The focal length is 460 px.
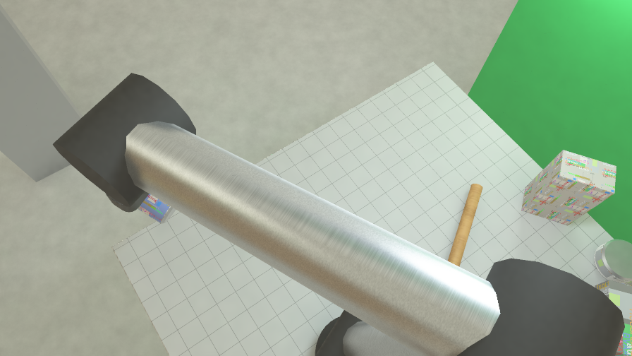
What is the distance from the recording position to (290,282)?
89.5cm

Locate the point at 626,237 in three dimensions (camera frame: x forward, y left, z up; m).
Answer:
(1.318, -0.891, -0.171)

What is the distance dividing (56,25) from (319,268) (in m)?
2.42

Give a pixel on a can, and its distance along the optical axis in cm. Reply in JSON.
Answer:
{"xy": [615, 260], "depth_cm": 90.0}

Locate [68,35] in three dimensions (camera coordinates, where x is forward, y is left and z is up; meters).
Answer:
(2.234, 1.202, 0.691)

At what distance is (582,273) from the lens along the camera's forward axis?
92.3 cm

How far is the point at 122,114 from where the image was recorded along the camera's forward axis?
478mm

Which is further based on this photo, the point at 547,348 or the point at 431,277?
the point at 431,277

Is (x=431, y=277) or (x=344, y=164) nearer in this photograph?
(x=431, y=277)

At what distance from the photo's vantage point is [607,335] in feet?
1.06

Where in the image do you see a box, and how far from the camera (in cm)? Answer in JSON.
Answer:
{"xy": [569, 188], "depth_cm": 85.6}

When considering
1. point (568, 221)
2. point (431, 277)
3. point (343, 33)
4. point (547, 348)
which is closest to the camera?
point (547, 348)

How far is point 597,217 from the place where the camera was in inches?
54.02

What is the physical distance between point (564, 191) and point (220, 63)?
5.601 feet

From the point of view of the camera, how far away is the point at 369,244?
37.8cm

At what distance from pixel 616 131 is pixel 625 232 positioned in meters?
0.33

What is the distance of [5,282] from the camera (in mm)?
1694

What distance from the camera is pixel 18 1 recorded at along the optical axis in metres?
2.33

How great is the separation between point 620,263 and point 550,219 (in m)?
0.15
